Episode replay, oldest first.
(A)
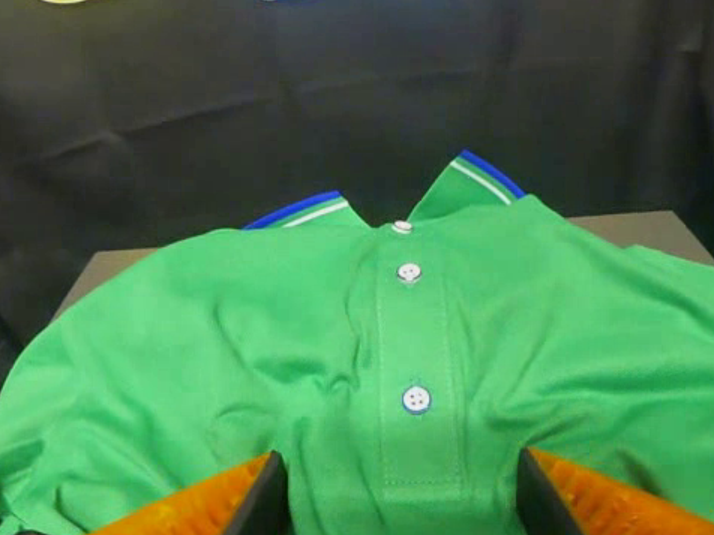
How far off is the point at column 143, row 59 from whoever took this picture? Close to 65.1 cm.
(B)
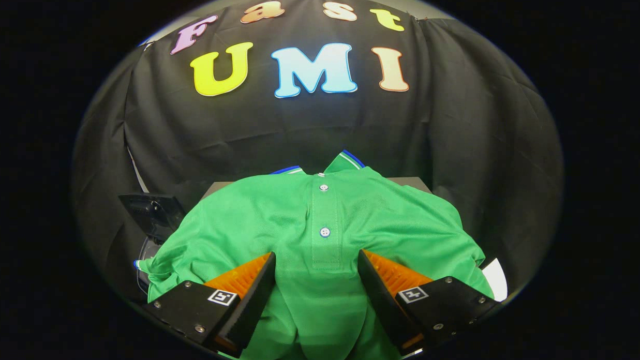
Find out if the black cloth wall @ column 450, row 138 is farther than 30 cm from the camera yes
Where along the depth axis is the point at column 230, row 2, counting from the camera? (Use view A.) I'd say 61.9 cm.
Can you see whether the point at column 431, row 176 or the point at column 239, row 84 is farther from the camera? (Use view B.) My answer is the point at column 431, row 176.
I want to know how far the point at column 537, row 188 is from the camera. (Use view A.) That's 80.9 cm.
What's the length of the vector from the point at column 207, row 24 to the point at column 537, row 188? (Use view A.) Somewhere around 63.1 cm.
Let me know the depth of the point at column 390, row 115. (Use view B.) That's 69.1 cm.
